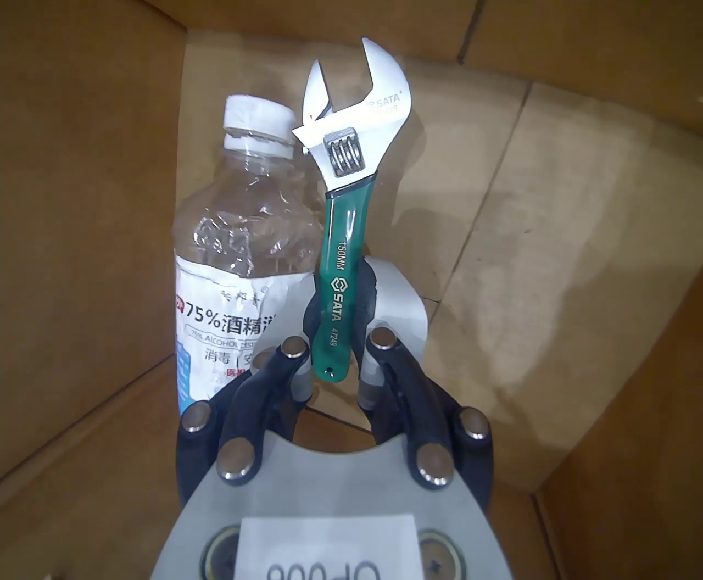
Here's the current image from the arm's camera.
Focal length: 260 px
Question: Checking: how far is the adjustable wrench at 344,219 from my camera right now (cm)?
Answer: around 10.8 cm

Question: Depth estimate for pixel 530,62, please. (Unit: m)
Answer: around 0.086 m

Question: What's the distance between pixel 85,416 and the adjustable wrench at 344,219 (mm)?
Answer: around 191 mm

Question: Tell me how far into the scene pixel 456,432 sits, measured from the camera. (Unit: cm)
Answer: around 6.6 cm

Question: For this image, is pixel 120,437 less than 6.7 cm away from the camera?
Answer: no

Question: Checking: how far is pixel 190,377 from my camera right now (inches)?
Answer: around 4.9 in

